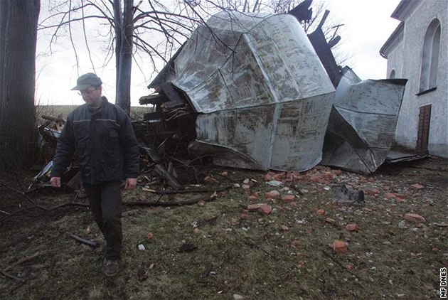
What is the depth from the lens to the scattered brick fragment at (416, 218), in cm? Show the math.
Edge pixels: (404, 216), (425, 220)
Actual size parallel to the image plane ≈ 26.8 cm
Apparent size = √((425 − 404)² + (220 − 216)²) = 21 px
Focal length ≈ 290 px
Depth = focal length × actual size / apparent size = 290 × 26.8 / 21 = 370.1 cm
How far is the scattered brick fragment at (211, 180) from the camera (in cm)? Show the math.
Edge pixels: (204, 177), (218, 182)
Actual size parallel to the image plane ≈ 24.1 cm
Apparent size = √((218 − 204)² + (182 − 177)²) = 15 px
Depth = focal length × actual size / apparent size = 290 × 24.1 / 15 = 465.9 cm
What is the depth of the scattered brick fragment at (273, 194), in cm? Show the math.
Edge pixels: (266, 196), (279, 193)
Actual size parallel to the image plane ≈ 20.4 cm
Apparent size = √((279 − 266)² + (196 − 193)²) = 13 px
Depth = focal length × actual size / apparent size = 290 × 20.4 / 13 = 455.1 cm
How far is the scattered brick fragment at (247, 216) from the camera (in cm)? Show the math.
Edge pixels: (240, 216), (254, 216)
Actual size parallel to the image plane ≈ 17.4 cm
Apparent size = 254 − 240 = 14 px
Depth = focal length × actual size / apparent size = 290 × 17.4 / 14 = 360.4 cm
